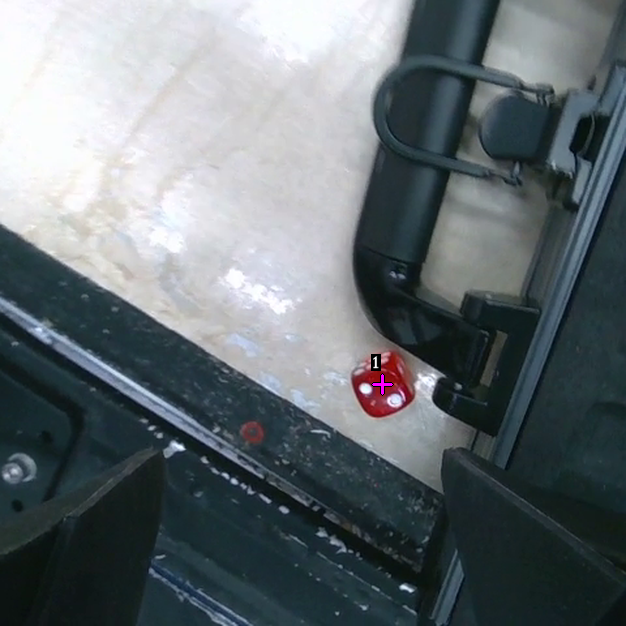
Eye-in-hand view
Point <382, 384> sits 2.3 inches from the gripper's fingertips.
